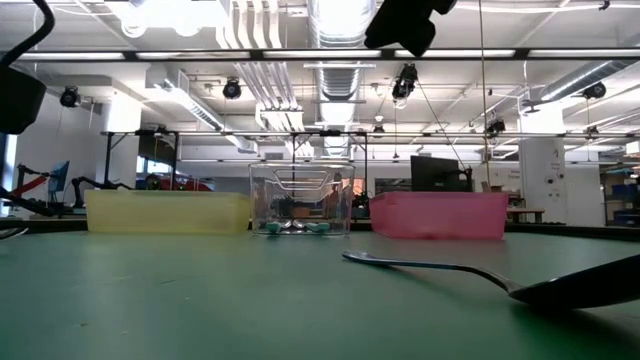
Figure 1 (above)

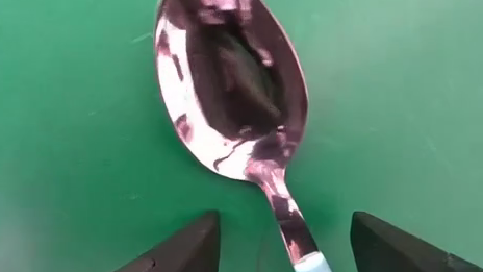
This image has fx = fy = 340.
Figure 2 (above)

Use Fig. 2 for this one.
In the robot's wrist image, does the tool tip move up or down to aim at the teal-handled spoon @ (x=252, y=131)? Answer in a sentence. Camera frame says up.
